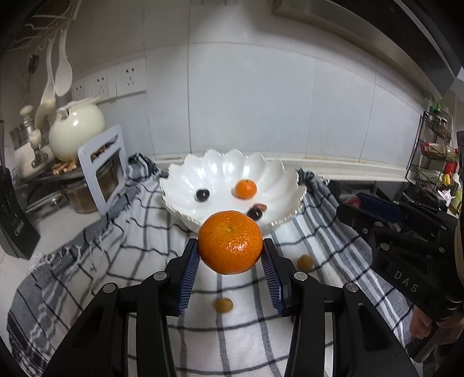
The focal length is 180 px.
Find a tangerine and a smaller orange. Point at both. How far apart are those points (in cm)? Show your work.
Tangerine: at (229, 237), depth ≈ 10.5 cm
Smaller orange: at (245, 187), depth ≈ 37.5 cm
Offset across the image ≈ 5.5 cm
Depth offset = 37.5 - 10.5 = 27.0 cm
Distance = √(offset across the image² + depth offset²) = √(5.5² + 27.0²) = 27.6 cm
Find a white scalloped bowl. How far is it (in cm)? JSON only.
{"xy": [216, 172], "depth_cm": 44.3}
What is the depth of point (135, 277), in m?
0.23
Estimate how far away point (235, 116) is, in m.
0.42
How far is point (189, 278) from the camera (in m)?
0.08
